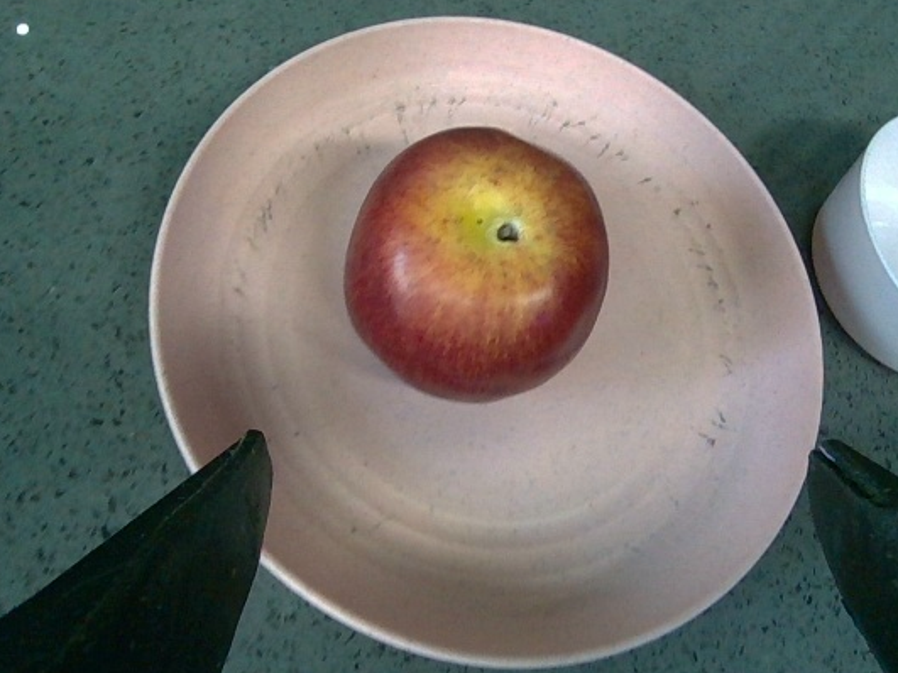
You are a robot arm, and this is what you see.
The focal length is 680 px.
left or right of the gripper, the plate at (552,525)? right
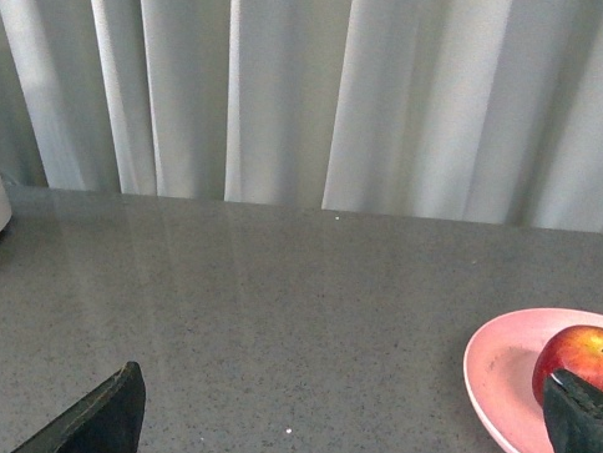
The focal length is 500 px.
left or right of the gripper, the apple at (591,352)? right
